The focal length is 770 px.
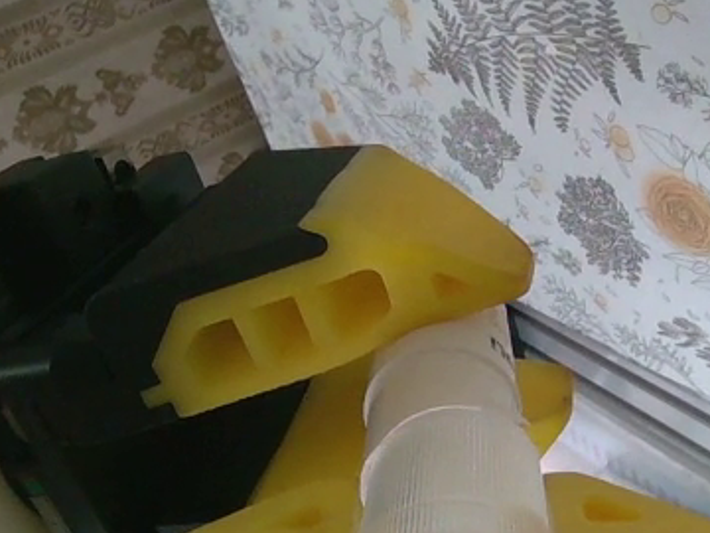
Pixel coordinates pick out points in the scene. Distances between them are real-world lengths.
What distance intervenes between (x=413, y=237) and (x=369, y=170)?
2.1cm

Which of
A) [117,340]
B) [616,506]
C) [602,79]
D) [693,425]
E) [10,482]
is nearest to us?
[616,506]

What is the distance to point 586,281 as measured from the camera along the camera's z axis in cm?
40.9

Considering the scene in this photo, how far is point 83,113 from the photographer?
741 millimetres

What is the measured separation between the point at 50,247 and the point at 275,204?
0.151 feet

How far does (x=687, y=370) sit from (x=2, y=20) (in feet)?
2.04

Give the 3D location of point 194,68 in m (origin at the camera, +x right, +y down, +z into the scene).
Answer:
(-0.158, -0.198, 0.776)

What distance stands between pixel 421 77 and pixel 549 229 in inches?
4.50

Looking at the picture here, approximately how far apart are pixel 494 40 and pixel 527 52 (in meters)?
0.02

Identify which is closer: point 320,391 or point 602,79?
point 320,391

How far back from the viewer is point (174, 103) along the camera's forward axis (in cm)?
77.8

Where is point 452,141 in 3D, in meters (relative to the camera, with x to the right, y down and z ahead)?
(0.058, -0.074, 0.448)

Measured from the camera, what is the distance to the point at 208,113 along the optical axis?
31.43 inches

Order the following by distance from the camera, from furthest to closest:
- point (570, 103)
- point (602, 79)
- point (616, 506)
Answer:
point (570, 103) > point (602, 79) > point (616, 506)

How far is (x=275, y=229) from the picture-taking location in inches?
4.83

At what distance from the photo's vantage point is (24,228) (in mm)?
148

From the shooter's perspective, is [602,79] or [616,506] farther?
[602,79]

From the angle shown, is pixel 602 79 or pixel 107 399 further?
pixel 602 79

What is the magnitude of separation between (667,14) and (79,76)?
1.961 feet

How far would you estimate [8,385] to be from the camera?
13.1cm

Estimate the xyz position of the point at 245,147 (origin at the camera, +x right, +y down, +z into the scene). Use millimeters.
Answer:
(-115, -127, 829)

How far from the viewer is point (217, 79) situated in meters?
0.79

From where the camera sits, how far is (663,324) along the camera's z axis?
1.211 ft
